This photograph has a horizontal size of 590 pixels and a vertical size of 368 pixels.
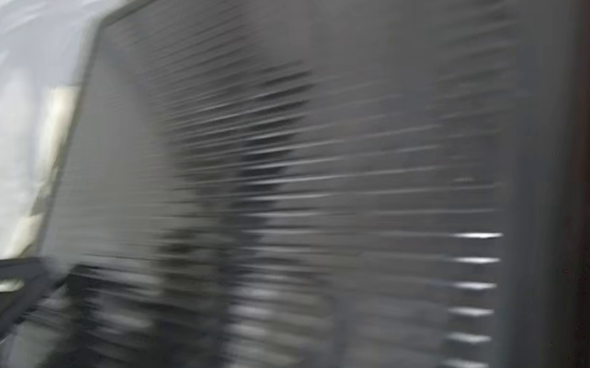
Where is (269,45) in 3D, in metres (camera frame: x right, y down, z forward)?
(-0.007, -0.048, 0.191)

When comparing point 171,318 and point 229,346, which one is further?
point 171,318

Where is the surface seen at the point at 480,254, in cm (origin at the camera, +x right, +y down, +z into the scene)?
(3.9, 1.4, 9.7)

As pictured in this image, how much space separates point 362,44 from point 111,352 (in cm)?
15.3

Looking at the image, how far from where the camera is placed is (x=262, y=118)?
0.182 m

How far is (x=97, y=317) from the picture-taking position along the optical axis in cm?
23.6

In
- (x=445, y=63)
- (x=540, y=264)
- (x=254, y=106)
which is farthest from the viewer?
(x=254, y=106)

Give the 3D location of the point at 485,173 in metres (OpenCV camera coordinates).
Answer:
(0.043, -0.002, 0.103)

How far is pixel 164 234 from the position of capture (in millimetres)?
212

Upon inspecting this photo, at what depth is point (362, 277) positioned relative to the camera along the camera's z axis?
0.122m

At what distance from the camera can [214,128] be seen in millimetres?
206

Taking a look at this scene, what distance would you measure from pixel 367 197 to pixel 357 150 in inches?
0.60

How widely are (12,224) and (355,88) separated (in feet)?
1.816

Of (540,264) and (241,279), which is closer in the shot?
(540,264)

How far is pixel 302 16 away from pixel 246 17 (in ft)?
0.126

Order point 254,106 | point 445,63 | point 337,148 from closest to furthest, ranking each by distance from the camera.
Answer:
1. point 445,63
2. point 337,148
3. point 254,106

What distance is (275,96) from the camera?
18.0cm

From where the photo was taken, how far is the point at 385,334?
0.110 meters

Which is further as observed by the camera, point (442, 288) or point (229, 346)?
point (229, 346)

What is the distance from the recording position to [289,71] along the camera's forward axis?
0.177 metres

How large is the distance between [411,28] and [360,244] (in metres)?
0.059

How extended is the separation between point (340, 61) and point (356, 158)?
0.034m

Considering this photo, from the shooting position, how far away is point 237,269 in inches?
6.54
